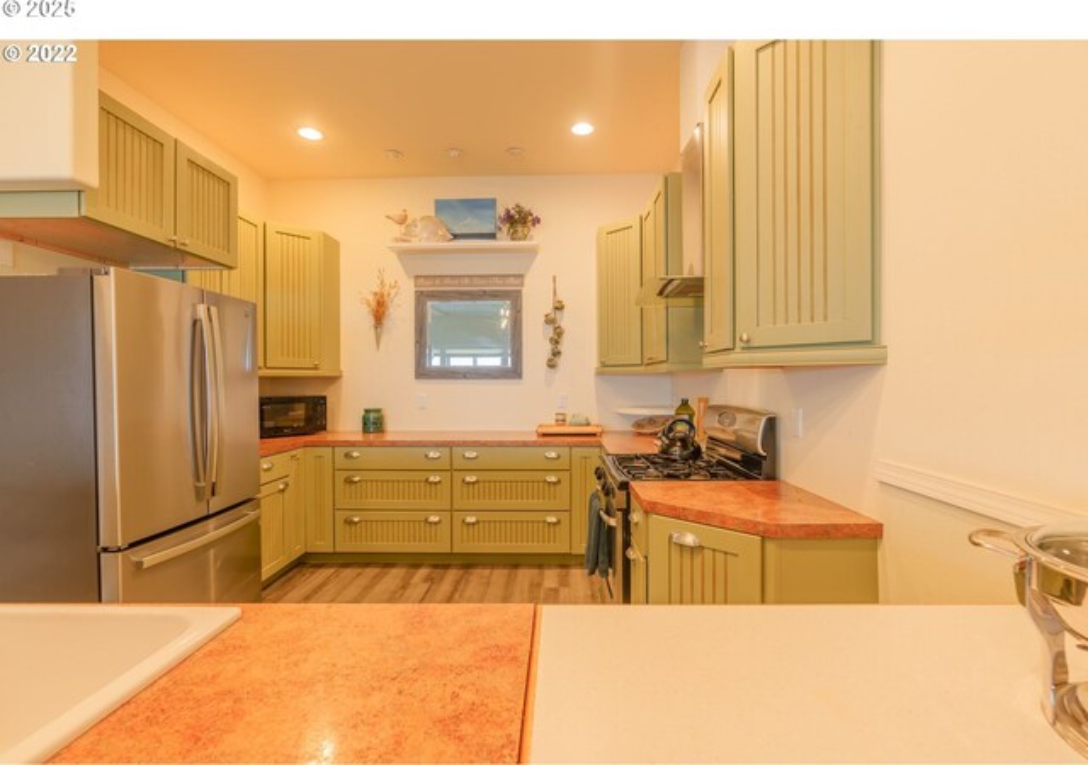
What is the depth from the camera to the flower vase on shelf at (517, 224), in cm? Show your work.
Opposite edges: (502, 211), (532, 233)
True size parallel to the image plane ≈ 27.9 cm
Size in pixels = √((532 - 502)² + (233 - 211)²) = 37 px
Focal length ≈ 500 px
Depth = focal length · true size / size in pixels = 500 · 27.9 / 37 = 377.0 cm
